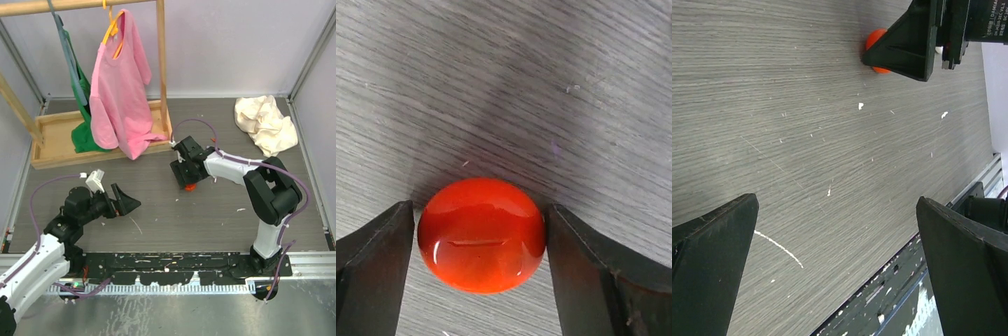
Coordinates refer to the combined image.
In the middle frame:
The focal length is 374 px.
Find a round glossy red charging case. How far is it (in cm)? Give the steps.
Location: (481, 233)
Opposite edges: (418, 235), (545, 235)
Size in the image = 545 − 418 = 127 px
Actual size ≈ 4.7 cm
Distance from the camera = focal length × actual size ÷ size in the image = 374 × 4.7 ÷ 127 = 13.8 cm
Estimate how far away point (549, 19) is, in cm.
11.9
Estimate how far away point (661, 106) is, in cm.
13.0
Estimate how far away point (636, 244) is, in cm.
15.6
